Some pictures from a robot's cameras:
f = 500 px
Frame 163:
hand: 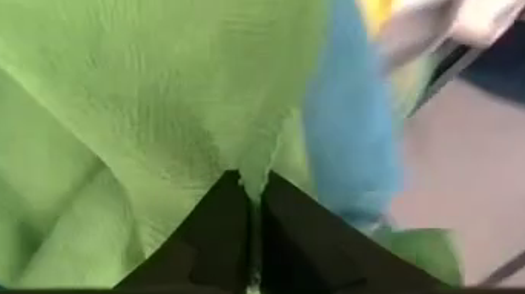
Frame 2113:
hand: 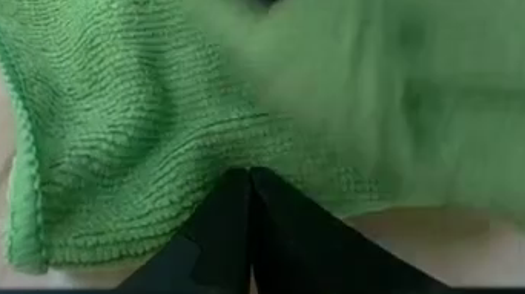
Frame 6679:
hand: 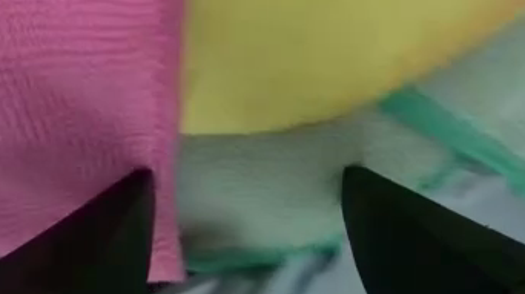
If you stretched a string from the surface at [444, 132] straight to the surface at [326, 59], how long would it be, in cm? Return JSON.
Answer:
{"answer_cm": 3.1}
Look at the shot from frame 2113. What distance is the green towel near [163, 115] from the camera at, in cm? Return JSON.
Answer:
{"answer_cm": 11.3}
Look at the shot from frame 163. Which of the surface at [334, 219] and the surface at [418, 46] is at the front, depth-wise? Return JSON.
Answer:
{"answer": "surface at [334, 219]"}
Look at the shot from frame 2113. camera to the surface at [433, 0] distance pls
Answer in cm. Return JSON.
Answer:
{"answer_cm": 13.2}
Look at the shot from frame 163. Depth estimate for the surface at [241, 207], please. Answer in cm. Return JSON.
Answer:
{"answer_cm": 8.5}
